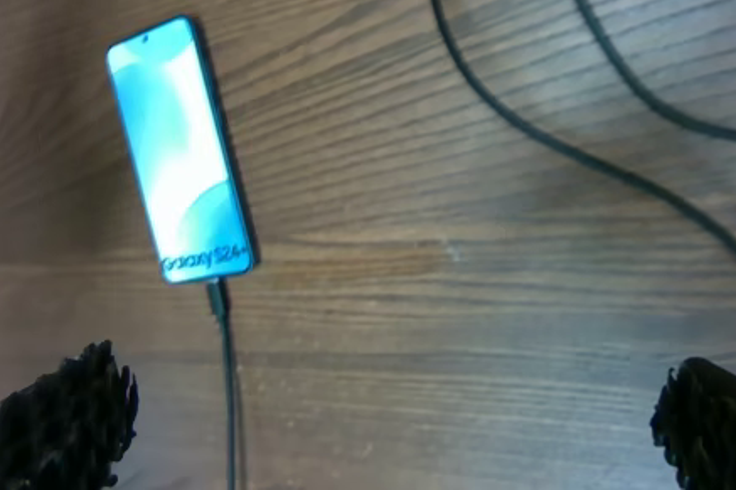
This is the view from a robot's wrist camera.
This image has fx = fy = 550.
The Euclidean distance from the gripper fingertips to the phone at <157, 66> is 12.0in.
